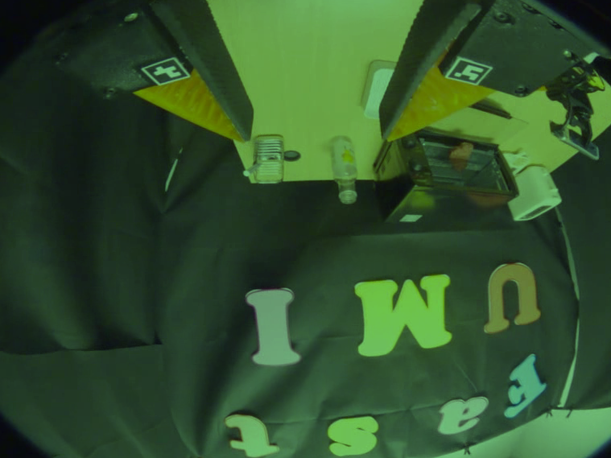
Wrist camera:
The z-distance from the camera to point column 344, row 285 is 85.8 cm.
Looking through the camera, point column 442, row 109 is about 9.9 cm away.
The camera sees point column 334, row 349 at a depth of 80.1 cm.
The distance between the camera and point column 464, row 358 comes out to 73.7 cm.
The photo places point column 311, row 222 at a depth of 92.0 cm.
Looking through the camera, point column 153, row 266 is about 87.3 cm away.
